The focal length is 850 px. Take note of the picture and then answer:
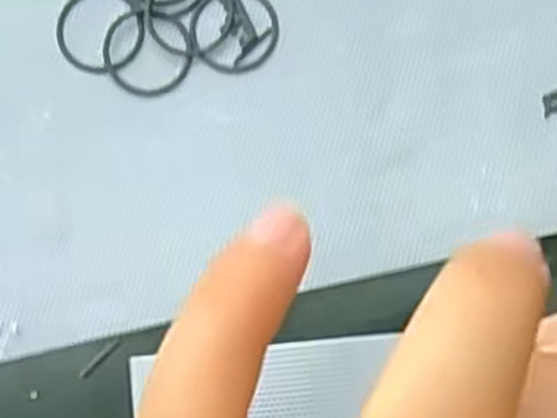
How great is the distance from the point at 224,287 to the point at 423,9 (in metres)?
0.11

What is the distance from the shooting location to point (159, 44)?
0.20 m

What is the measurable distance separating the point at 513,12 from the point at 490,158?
34 mm

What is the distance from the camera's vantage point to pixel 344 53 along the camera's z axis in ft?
0.65

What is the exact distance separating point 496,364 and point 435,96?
0.10 metres

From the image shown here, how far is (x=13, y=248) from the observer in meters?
0.19

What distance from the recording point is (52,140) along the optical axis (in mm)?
192

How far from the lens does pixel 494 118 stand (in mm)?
196

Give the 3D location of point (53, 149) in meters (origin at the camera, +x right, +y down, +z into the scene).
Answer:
(-0.052, -0.014, 0.192)

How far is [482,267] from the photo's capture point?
4.71 inches

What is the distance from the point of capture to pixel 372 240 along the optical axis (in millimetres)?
188

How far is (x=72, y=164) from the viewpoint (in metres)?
0.19

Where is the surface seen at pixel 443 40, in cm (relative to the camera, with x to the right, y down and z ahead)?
(3.7, -3.8, 19.9)

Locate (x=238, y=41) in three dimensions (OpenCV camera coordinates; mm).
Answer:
(-9, -38, 196)

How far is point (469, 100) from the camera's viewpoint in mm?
197

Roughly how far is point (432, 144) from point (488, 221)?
0.02 metres

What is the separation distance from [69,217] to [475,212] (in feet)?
0.30
